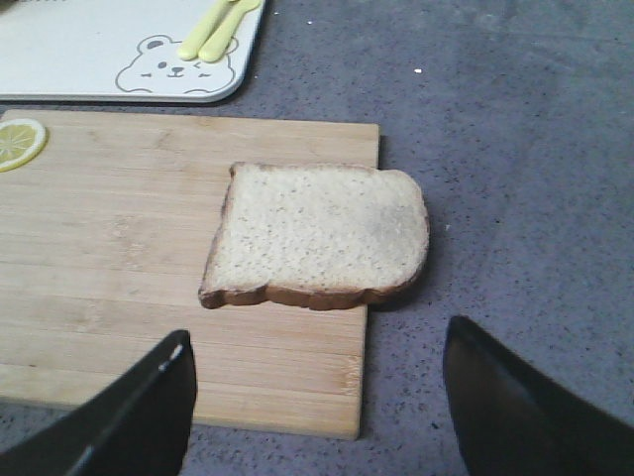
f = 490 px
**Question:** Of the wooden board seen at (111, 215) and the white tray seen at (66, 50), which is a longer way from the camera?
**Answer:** It would be the white tray.

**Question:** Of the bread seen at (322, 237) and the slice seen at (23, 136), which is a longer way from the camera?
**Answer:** It would be the slice.

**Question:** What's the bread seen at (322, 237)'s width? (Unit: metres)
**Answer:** About 0.136m.

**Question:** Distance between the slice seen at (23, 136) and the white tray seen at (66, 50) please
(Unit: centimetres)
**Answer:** They're about 15.2cm apart.

